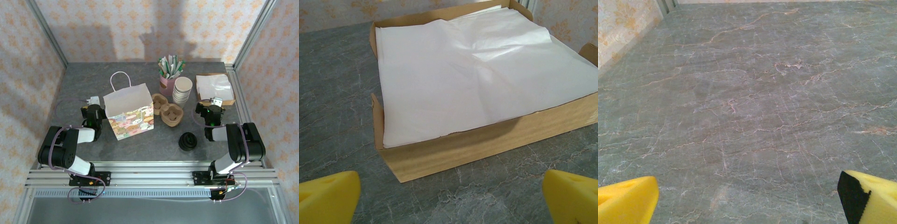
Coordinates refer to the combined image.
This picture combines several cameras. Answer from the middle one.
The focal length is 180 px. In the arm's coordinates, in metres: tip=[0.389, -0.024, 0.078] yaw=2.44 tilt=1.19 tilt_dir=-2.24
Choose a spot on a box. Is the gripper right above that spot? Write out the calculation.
Box: pixel (453, 156)
Where the gripper would land: (457, 211)
Error right in the picture ≈ -0.001 m
Error up in the picture ≈ 0.034 m
Picture right, in the arm's axes = (cos(yaw), sin(yaw)) = (cos(2.44), sin(2.44)) = (-0.764, 0.645)
Picture up, in the arm's axes = (-sin(yaw), cos(yaw)) = (-0.645, -0.764)
Move = error right × picture right + error up × picture up = -0.001 × (-0.764, 0.645) + 0.034 × (-0.645, -0.764) = (-0.021, -0.027) m
Target = tip + move = (0.389, -0.024) + (-0.021, -0.027) = (0.368, -0.051) m
Distance to move = √((-0.021)² + (-0.027)²) = 0.034 m
Lined up (within 0.02 m)? 0.034 ≥ 0.02, so no
